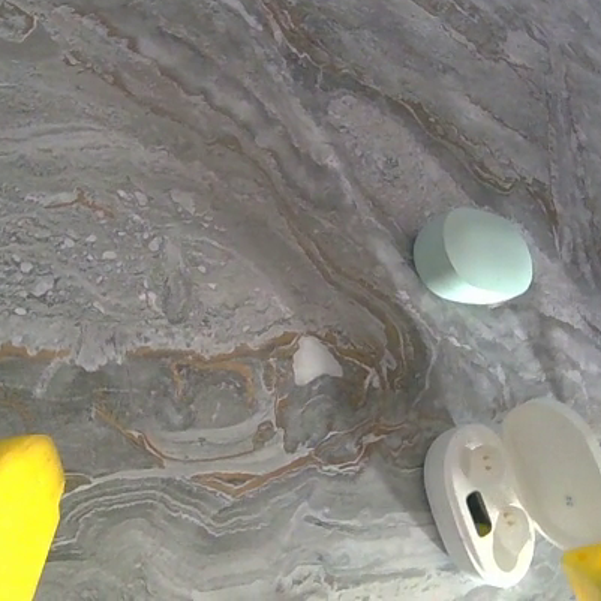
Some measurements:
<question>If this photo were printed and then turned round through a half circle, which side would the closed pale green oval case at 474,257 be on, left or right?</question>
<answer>Left.</answer>
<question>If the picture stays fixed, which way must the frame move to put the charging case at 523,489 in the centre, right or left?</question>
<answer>Right.</answer>
